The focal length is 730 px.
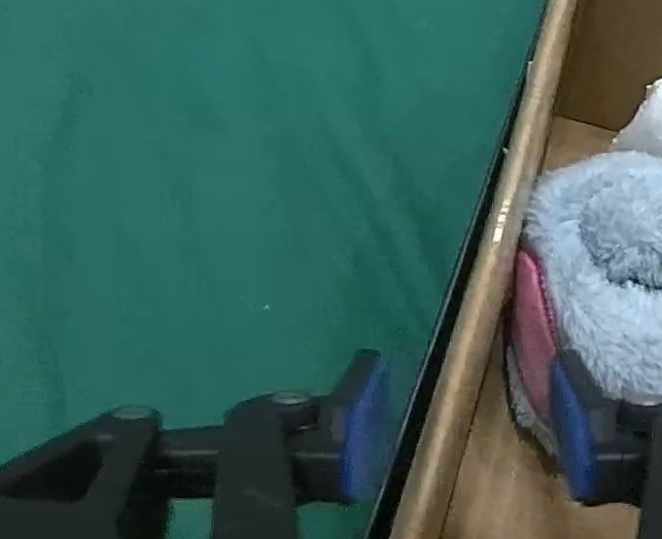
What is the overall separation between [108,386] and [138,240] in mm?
63

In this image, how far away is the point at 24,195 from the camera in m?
0.315

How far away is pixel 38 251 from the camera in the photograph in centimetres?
30.0

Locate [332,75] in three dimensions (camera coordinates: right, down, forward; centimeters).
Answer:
(0.0, -8.8, 32.2)

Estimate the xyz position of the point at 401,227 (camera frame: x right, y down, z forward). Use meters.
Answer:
(0.027, -0.016, 0.281)

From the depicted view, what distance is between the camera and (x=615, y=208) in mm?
178

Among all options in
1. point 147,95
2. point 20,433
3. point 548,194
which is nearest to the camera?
point 548,194

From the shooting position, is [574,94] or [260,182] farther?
[260,182]

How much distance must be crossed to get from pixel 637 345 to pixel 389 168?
15.2 cm

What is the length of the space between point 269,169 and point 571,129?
0.125 metres

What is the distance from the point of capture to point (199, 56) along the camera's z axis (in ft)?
1.112

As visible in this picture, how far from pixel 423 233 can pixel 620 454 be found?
0.624 feet

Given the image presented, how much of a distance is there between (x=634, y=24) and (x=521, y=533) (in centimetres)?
17.3

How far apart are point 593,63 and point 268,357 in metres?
0.161

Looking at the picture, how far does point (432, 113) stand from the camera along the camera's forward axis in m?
0.305

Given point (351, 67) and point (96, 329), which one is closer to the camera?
point (96, 329)

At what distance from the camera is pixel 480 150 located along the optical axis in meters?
0.293

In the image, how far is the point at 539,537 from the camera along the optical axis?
0.206 meters

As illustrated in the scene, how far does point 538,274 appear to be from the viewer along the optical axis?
7.13 inches

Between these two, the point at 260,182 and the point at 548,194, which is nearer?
the point at 548,194

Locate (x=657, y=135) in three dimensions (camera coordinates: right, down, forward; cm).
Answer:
(11.2, -4.5, 22.8)

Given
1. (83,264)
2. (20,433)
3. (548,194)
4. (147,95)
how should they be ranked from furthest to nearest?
(147,95) → (83,264) → (20,433) → (548,194)

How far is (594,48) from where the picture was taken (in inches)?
9.44
